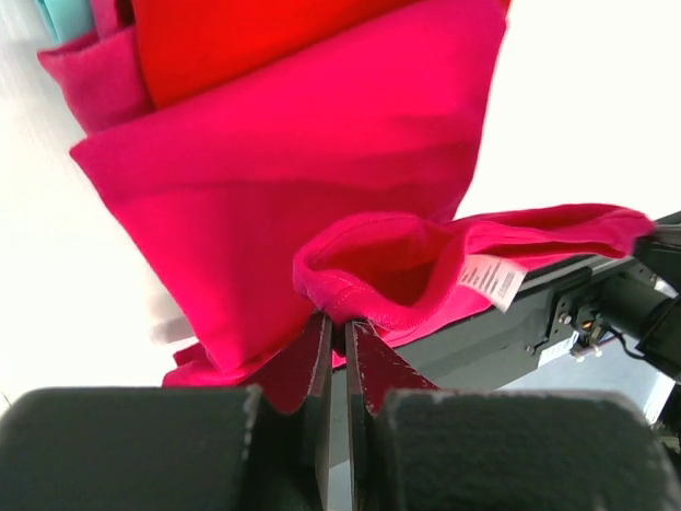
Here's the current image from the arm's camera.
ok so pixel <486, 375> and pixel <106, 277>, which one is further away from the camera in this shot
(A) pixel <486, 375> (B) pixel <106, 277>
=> (A) pixel <486, 375>
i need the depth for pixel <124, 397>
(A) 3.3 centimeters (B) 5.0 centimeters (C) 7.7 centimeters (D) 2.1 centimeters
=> (A) 3.3 centimeters
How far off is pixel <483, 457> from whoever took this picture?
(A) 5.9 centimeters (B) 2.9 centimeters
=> (B) 2.9 centimeters
